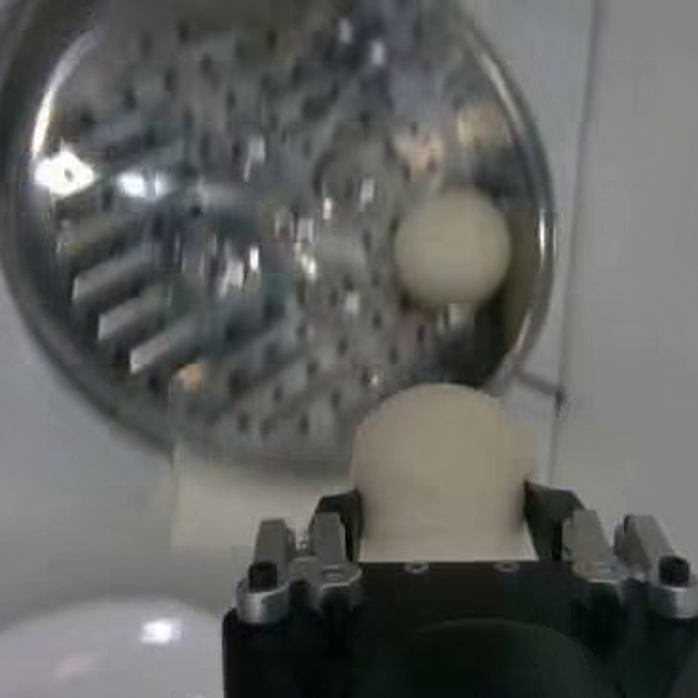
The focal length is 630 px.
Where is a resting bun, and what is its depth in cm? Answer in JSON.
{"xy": [452, 243], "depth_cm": 39.0}
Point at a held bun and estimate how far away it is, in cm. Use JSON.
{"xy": [437, 444], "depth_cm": 22.9}
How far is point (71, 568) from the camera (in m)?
0.427
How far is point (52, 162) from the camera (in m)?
0.321
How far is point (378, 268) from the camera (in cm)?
39.6
